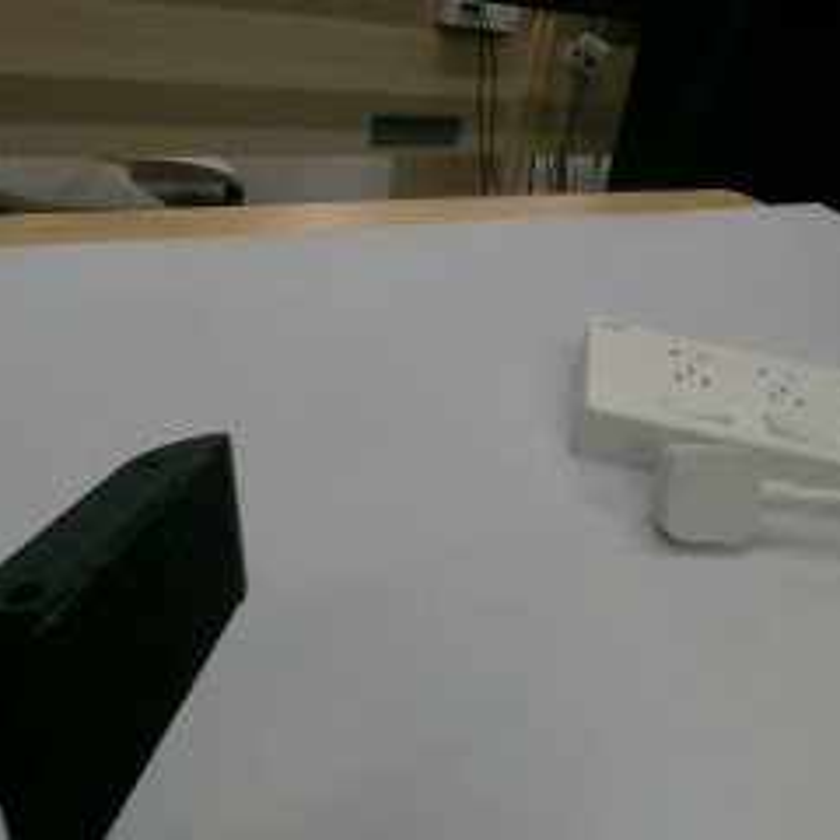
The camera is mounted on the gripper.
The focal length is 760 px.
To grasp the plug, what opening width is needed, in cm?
3.9
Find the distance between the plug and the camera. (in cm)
27.8
